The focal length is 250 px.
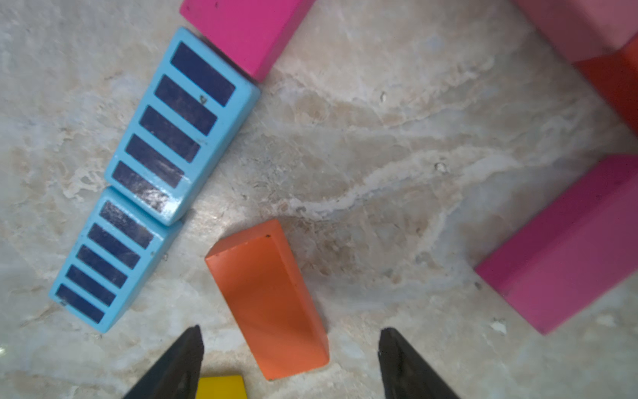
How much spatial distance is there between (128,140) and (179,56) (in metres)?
0.033

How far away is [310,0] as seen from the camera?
0.082m

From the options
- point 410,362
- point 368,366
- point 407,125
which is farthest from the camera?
point 368,366

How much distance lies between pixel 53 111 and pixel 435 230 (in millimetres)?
162

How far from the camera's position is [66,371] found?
0.413 ft

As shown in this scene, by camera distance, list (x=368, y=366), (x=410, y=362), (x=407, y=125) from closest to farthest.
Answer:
1. (x=410, y=362)
2. (x=407, y=125)
3. (x=368, y=366)

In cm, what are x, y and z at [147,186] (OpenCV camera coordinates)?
(-6.3, -0.5, 8.7)

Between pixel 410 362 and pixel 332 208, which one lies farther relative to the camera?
pixel 332 208

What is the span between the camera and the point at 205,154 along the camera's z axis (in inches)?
3.35

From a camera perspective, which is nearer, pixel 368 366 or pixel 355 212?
pixel 355 212

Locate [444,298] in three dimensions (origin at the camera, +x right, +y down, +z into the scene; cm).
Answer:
(5.5, 4.1, 11.9)

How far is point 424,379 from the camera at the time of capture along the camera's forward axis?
0.069 metres

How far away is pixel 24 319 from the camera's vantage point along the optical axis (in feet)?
0.383

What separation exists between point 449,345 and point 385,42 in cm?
12.6

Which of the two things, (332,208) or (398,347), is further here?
(332,208)

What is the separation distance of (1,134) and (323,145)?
0.134 metres

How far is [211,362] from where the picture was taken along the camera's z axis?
0.126m

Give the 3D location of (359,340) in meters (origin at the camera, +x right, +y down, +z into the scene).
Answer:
(0.018, 0.063, 0.124)

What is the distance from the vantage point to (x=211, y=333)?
0.122 metres

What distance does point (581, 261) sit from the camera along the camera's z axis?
0.324 ft

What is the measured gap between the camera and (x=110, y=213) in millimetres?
89

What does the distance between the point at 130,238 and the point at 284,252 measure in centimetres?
6.0

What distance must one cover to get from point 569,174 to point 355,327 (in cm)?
10.3
